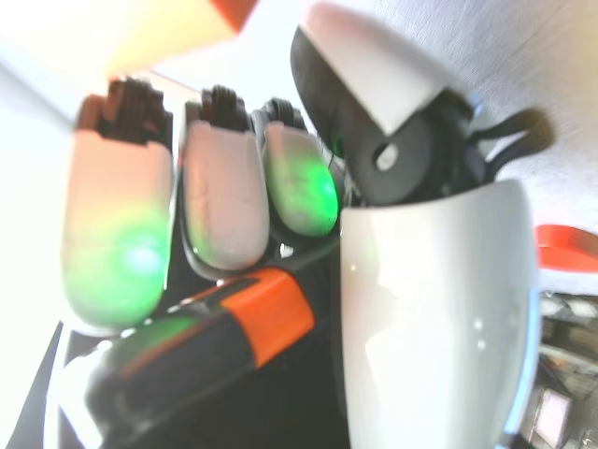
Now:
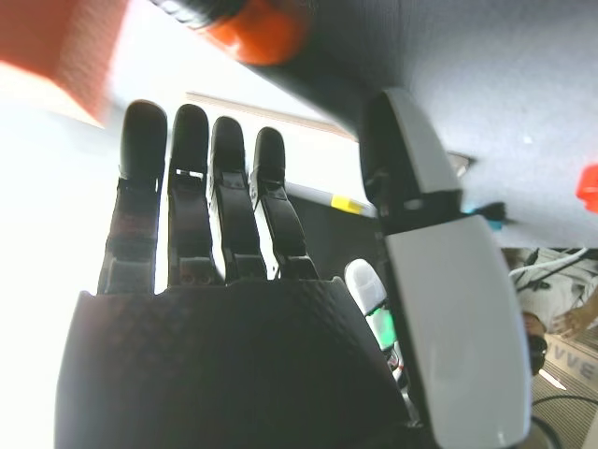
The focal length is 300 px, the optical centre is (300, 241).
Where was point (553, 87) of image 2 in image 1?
[575, 161]
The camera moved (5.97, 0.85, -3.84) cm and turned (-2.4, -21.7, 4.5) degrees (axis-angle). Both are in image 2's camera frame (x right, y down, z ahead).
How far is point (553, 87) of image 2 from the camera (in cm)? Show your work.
Same point in image 1: (575, 161)
Lens distortion: too large to triangulate
Depth ≈ 10.9 cm
